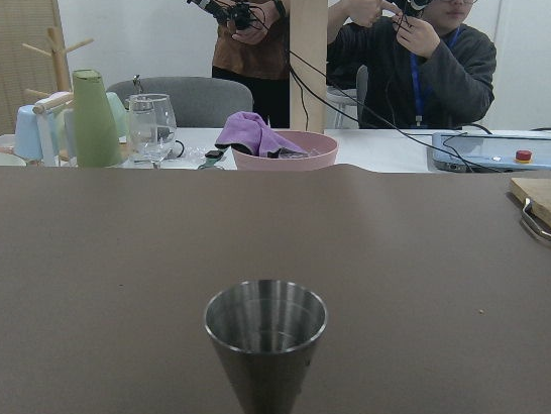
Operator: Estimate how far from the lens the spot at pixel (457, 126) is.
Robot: Roughly 1.365m.
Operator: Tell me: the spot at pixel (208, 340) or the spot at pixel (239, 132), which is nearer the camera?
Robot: The spot at pixel (208, 340).
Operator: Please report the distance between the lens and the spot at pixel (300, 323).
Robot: Roughly 0.192m.
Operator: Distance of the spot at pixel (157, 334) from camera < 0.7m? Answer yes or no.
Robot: Yes.
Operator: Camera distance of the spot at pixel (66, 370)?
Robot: Roughly 0.316m.
